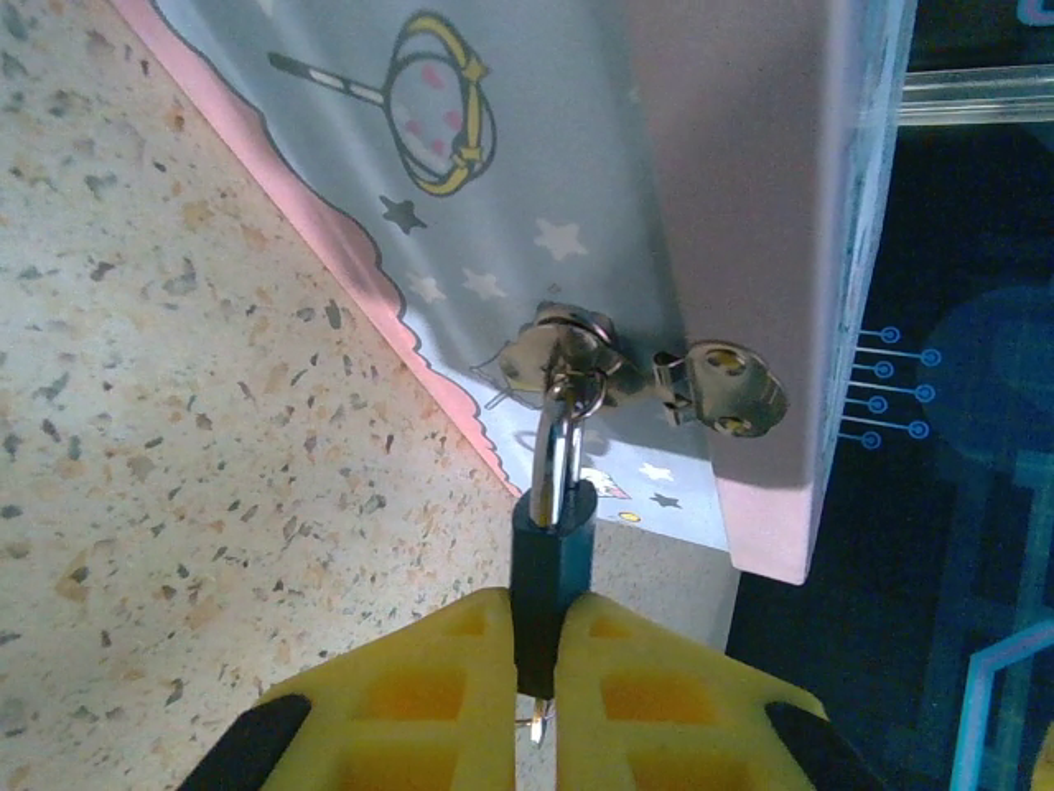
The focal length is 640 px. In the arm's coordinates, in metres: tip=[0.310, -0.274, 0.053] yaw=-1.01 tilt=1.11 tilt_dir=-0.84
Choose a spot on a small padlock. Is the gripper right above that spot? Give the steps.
Small padlock: at (552, 552)
Going straight down, the gripper lands at: (315, 554)
Error right in the picture ≈ -0.004 m
Error up in the picture ≈ 0.017 m
Picture right, in the arm's axes = (cos(yaw), sin(yaw)) = (cos(-1.01), sin(-1.01)) = (0.532, -0.847)
Picture up, in the arm's axes = (-sin(yaw), cos(yaw)) = (0.847, 0.532)
Move = error right * picture right + error up * picture up = -0.004 * (0.532, -0.847) + 0.017 * (0.847, 0.532) = (0.012, 0.012) m
Target = tip + move = (0.310, -0.274) + (0.012, 0.012) = (0.322, -0.262) m
Length of the move = sqrt(0.012^2 + 0.012^2) = 0.017 m
Lined up (within 0.02 m)? 0.017 < 0.02, so yes
